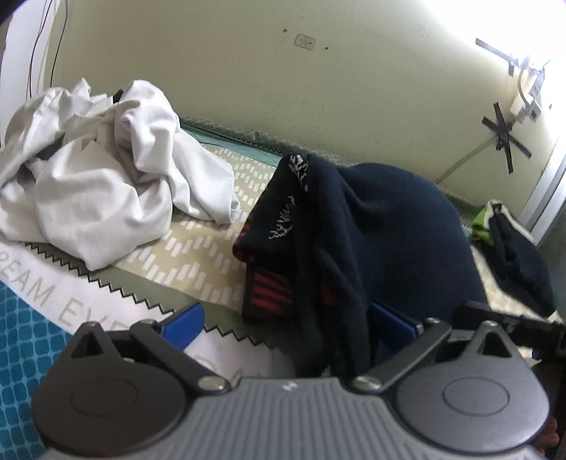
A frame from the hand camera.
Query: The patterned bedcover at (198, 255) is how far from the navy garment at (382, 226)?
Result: 13.5 centimetres.
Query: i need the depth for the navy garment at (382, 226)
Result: 16.2 centimetres.
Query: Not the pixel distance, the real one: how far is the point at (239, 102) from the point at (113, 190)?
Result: 35.0 centimetres.
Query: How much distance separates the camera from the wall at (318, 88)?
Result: 41.8 centimetres.
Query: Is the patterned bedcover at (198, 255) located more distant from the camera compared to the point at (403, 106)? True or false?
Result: False.
